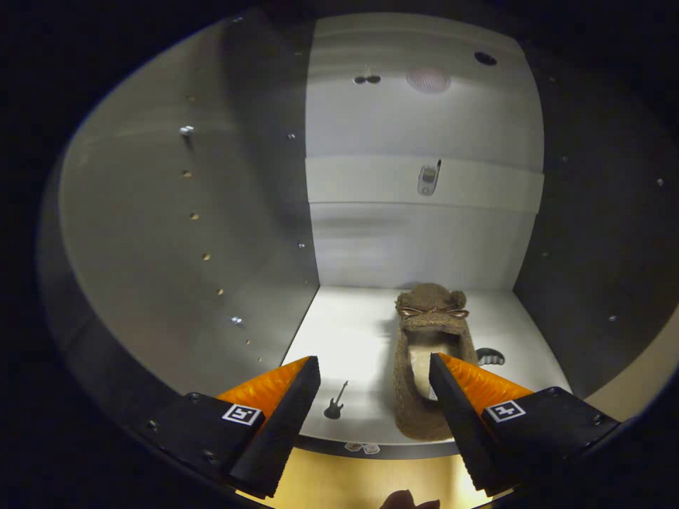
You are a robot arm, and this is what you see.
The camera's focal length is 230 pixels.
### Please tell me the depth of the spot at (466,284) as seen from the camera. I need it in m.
0.354 m.

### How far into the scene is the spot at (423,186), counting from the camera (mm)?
303 mm.

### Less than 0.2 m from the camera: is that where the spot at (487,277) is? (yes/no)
No.

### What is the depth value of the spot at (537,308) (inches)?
10.0 in.

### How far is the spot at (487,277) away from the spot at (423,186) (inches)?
8.3 in.

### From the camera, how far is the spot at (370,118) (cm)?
27.6 cm.

